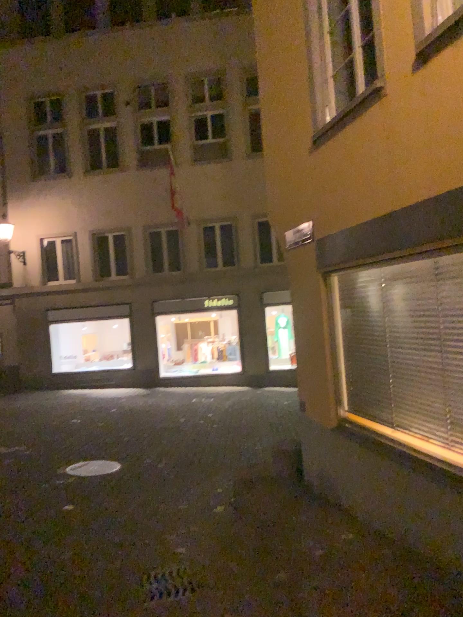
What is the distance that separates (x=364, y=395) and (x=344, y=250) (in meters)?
1.33

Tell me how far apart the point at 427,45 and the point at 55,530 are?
485 centimetres

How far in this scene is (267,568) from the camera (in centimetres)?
370

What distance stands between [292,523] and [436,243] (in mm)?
2736

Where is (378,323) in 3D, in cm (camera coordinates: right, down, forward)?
(123, 18, 425)

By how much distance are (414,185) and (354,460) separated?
2.32 m

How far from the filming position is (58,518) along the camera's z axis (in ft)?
16.3

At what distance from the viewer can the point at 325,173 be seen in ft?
14.9

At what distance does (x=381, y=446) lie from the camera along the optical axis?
4.16m

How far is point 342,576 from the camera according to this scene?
3.49 m

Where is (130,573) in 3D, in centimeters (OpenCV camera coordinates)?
(-75, 204, 383)

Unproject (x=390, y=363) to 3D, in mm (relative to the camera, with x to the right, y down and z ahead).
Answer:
(1297, 504, 4148)

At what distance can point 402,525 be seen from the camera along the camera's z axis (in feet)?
12.1

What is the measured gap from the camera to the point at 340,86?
4480 millimetres

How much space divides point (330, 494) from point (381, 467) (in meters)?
0.95

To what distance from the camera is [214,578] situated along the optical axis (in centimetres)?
363

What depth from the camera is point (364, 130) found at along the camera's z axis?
390cm
